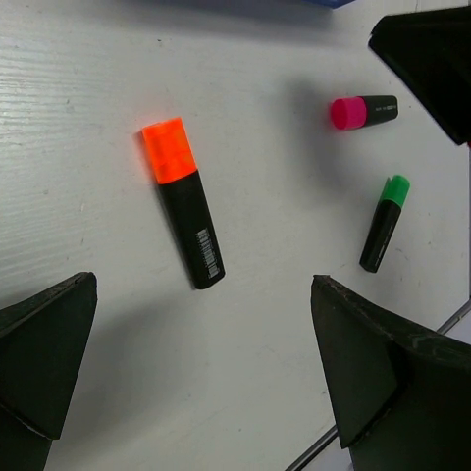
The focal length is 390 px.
Query: Does reaching the green highlighter at pixel [387, 215] mean moving the hand left or right?
Result: Right.
Query: Camera view: the orange highlighter at pixel [167, 144] left or right of the gripper?
Result: Left.
Query: How far are the gripper fingertips from the pink highlighter at pixel [352, 112]?
Result: 251 mm.
Query: How much farther forward along the gripper's axis is the green highlighter at pixel [387, 215] than the fingertips?
Result: 185 mm.
